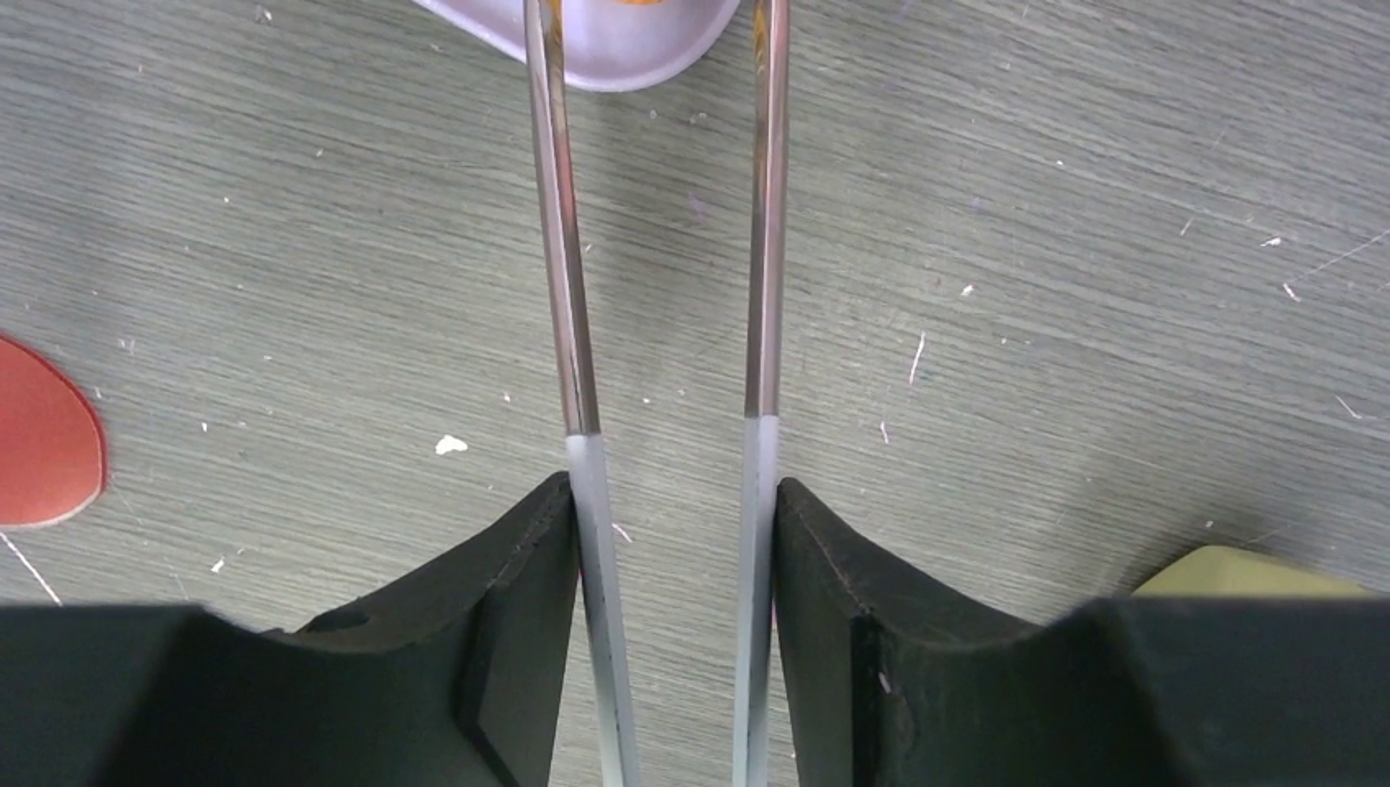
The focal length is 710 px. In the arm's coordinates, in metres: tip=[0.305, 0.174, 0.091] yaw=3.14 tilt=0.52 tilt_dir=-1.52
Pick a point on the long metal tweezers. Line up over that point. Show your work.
Long metal tweezers: pixel (563, 181)
Where the gripper would land: (683, 372)
Offset right in the picture ~ -0.022 m
Offset up in the picture ~ 0.061 m
Picture right, in the arm's axes = (cos(yaw), sin(yaw)) = (cos(3.14), sin(3.14)) = (-1.000, 0.002)
Picture up, in the arm's axes = (-sin(yaw), cos(yaw)) = (-0.002, -1.000)
Move = offset right * picture right + offset up * picture up = -0.022 * (-1.000, 0.002) + 0.061 * (-0.002, -1.000) = (0.022, -0.061) m
Goal = tip + move = (0.305, 0.174) + (0.022, -0.061) = (0.327, 0.113) m
Distance to move = sqrt(0.022**2 + (-0.061)**2) = 0.065 m
Lined up to begin with (within 0.02 m)? 0.065 >= 0.02, so no
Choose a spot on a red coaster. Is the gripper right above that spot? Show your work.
Red coaster: pixel (49, 427)
Where the gripper would land: (683, 372)
Offset right in the picture ~ -0.213 m
Offset up in the picture ~ -0.020 m
Picture right, in the arm's axes = (cos(yaw), sin(yaw)) = (cos(3.14), sin(3.14)) = (-1.000, 0.002)
Picture up, in the arm's axes = (-sin(yaw), cos(yaw)) = (-0.002, -1.000)
Move = offset right * picture right + offset up * picture up = -0.213 * (-1.000, 0.002) + (-0.020) * (-0.002, -1.000) = (0.213, 0.020) m
Goal = tip + move = (0.305, 0.174) + (0.213, 0.020) = (0.518, 0.194) m
Distance to move = sqrt(0.213**2 + 0.020**2) = 0.214 m
Lined up (within 0.02 m)? 0.214 >= 0.02, so no
